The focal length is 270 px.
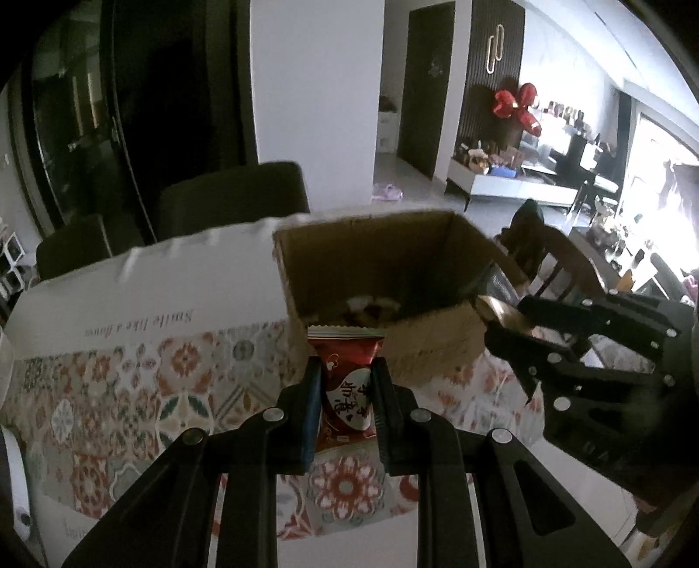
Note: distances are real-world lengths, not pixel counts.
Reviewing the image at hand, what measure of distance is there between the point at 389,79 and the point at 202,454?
4027mm

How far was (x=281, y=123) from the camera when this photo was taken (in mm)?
1025

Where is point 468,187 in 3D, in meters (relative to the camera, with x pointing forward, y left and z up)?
(2.027, -1.059, 0.955)

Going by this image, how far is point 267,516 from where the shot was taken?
0.148 ft

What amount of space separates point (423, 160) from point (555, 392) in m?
3.135

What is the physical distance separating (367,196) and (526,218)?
3.385 ft

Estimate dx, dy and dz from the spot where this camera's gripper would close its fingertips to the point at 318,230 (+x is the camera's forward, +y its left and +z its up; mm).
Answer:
(150, 30, 106)

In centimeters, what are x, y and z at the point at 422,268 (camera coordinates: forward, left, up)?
(37.4, -10.9, 4.1)

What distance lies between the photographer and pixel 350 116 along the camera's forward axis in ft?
3.551

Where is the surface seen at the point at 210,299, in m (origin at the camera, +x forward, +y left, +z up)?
(0.403, 0.224, -0.005)

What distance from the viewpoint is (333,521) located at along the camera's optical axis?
0.203 m

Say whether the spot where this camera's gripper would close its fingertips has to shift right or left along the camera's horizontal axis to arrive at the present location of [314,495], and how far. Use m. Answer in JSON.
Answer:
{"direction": "left", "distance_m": 0.032}

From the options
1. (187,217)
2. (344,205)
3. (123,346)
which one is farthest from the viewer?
(344,205)

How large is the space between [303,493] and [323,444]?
0.185 metres

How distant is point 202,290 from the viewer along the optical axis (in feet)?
1.368

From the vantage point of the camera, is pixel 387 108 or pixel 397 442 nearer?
pixel 397 442

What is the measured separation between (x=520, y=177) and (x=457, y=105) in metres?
0.936

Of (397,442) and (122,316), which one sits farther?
(122,316)

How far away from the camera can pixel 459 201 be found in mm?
2289

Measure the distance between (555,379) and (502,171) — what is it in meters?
2.507

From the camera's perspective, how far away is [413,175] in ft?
8.958

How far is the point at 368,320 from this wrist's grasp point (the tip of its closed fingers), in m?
0.225

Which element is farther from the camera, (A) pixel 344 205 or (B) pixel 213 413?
(A) pixel 344 205

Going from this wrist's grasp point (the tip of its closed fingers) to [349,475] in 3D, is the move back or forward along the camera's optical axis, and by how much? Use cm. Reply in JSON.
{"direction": "forward", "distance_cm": 10.9}

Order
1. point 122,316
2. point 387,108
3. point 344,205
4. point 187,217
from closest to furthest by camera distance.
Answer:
point 122,316, point 187,217, point 344,205, point 387,108

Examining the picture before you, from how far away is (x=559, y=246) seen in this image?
1.608 ft

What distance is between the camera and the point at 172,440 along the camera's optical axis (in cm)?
24.4
